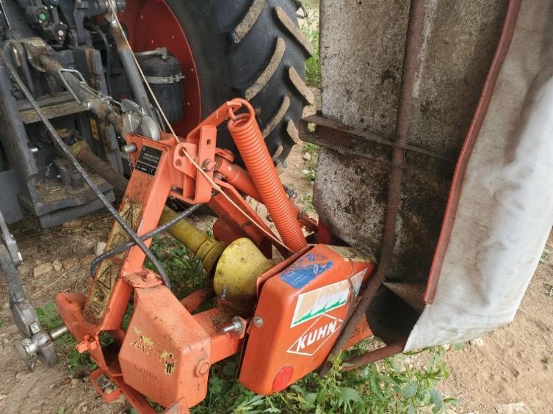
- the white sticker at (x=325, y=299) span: 0.25 m
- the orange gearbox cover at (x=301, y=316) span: 0.49 m
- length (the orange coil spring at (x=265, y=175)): 0.49 m
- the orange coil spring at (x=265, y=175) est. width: 0.07 m
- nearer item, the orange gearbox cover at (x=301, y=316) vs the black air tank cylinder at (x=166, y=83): the orange gearbox cover
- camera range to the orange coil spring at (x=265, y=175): 2.16 m
